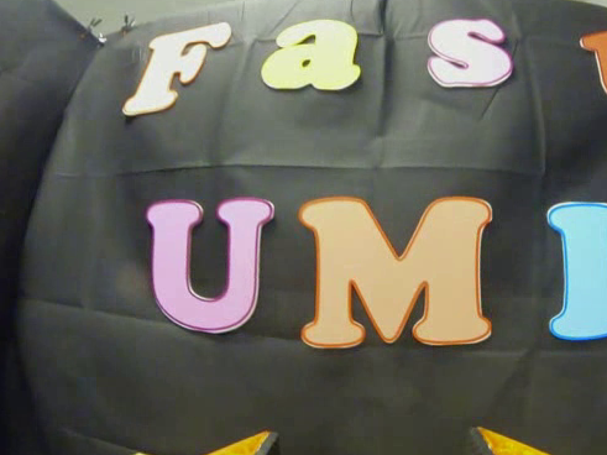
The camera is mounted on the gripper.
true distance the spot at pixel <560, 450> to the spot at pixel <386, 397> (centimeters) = 36.3
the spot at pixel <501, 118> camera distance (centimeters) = 69.6
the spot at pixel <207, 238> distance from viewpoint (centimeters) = 78.0
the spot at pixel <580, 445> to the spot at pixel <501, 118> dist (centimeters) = 73.2
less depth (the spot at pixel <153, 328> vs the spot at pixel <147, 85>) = spot at pixel <153, 328>
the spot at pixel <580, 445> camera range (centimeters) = 51.6
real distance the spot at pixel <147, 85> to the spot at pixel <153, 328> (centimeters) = 65.2
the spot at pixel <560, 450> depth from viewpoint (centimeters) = 52.5
